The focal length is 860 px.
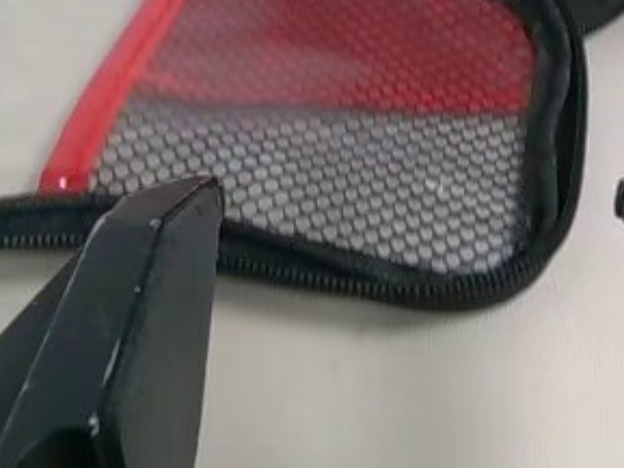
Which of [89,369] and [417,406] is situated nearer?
[89,369]

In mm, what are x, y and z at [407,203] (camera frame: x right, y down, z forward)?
(21, -7, 189)

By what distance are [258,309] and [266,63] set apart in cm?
7.2

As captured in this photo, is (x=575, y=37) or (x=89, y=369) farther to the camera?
(x=575, y=37)

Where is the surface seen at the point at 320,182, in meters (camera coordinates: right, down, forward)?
(0.002, -0.012, 0.192)

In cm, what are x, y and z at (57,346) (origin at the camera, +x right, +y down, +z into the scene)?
(-2.0, 0.9, 6.8)

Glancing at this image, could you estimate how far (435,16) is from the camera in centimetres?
23.5

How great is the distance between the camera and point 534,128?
20.6cm

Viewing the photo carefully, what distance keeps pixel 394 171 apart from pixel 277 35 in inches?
2.24

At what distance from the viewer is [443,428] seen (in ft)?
0.53

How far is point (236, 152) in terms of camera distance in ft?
0.64

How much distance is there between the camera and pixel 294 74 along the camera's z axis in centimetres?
21.6

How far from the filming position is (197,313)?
0.293ft

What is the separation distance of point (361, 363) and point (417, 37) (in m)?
0.10

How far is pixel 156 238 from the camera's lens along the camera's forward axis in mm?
78

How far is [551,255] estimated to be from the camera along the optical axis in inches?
7.25

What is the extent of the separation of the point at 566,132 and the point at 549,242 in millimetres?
36

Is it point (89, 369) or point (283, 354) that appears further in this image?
point (283, 354)

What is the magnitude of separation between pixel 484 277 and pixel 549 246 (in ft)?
0.06

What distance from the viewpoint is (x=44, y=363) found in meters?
0.07

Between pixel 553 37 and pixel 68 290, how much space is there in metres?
0.18
